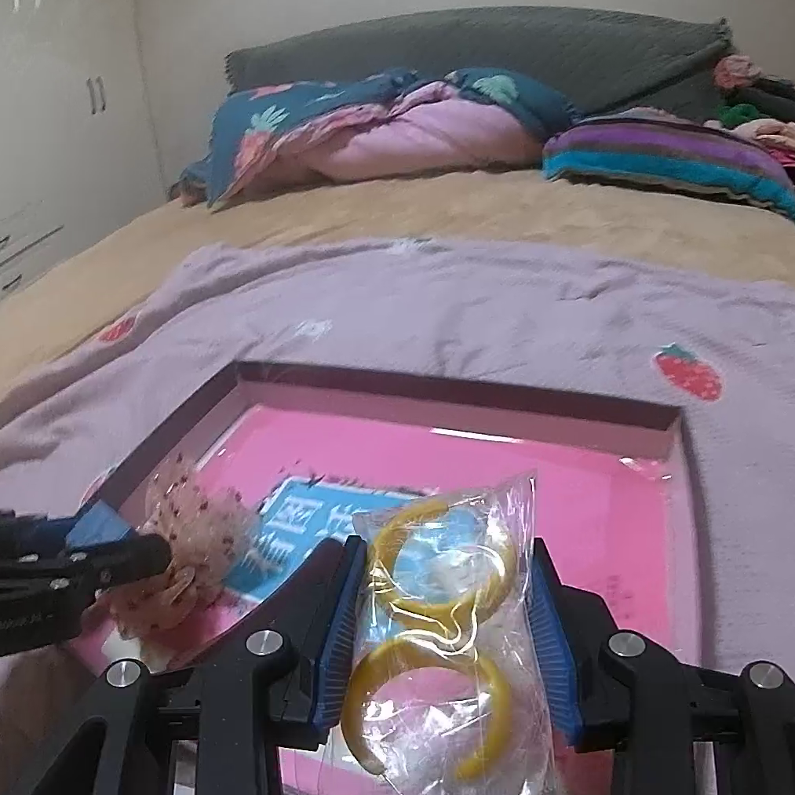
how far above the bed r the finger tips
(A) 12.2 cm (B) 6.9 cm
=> B
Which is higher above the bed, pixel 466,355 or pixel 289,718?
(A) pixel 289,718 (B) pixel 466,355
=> A
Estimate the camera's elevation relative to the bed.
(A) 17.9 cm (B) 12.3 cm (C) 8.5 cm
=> A
